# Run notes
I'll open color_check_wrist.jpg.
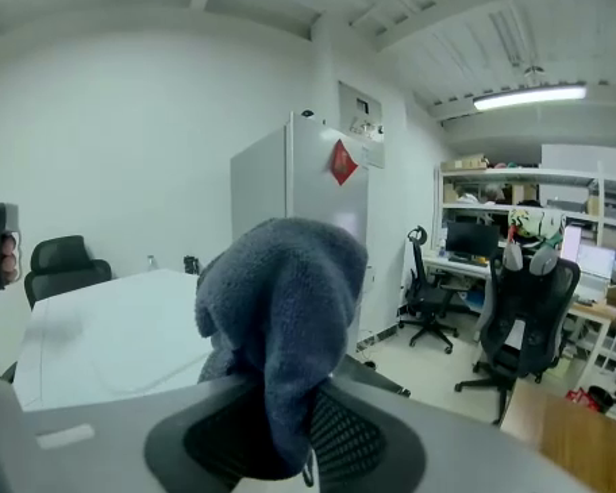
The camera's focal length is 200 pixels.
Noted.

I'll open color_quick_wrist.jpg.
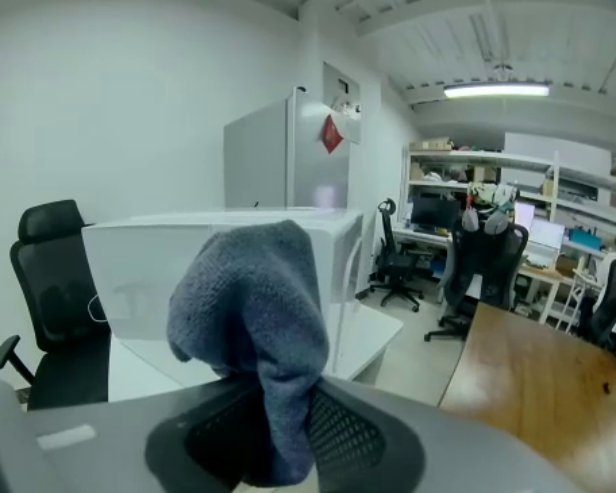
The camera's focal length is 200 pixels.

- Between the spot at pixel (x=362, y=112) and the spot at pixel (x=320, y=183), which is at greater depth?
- The spot at pixel (x=362, y=112)
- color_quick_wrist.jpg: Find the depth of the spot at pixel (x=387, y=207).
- 211.6 centimeters
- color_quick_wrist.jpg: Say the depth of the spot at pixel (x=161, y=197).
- 99.4 centimeters
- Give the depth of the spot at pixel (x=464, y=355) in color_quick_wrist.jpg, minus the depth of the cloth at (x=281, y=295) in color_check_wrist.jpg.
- 28.1 centimeters
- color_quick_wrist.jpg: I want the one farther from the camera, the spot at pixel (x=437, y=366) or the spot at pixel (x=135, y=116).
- The spot at pixel (x=437, y=366)
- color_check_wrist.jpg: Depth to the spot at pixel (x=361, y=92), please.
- 138.8 centimeters
